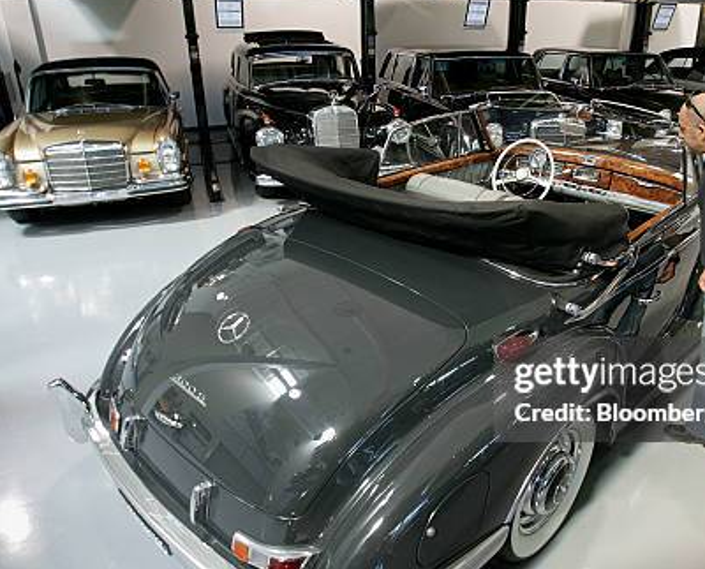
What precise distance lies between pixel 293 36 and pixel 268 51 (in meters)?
1.58

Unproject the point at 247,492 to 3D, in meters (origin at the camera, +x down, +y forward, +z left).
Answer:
(0.60, 1.75, 0.30)

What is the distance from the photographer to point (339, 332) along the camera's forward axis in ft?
6.55

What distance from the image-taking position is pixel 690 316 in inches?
123

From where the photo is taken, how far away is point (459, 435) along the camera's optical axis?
5.74 feet

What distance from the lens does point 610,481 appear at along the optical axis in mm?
2624

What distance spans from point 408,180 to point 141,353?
1.60 meters

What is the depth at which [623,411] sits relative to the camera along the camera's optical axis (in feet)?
8.08

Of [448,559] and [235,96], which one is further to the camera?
[235,96]

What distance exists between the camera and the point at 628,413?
2561 mm

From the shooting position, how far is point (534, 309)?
2.10 meters

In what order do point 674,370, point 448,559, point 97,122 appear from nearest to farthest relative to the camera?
1. point 448,559
2. point 674,370
3. point 97,122

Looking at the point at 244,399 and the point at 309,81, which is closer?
the point at 244,399

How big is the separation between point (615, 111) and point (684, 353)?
173 centimetres

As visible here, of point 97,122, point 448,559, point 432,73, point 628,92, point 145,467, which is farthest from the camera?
point 628,92

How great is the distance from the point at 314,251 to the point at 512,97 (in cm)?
535

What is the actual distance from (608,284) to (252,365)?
1425mm

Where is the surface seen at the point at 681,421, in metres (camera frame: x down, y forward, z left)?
(0.72, 2.98, -1.73)

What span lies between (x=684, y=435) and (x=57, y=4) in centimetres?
1022

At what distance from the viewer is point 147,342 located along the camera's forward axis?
2.35 meters

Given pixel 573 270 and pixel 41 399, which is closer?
pixel 573 270

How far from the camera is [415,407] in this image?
179cm

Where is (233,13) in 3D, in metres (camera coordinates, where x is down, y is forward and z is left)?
(-3.01, 6.33, 1.30)
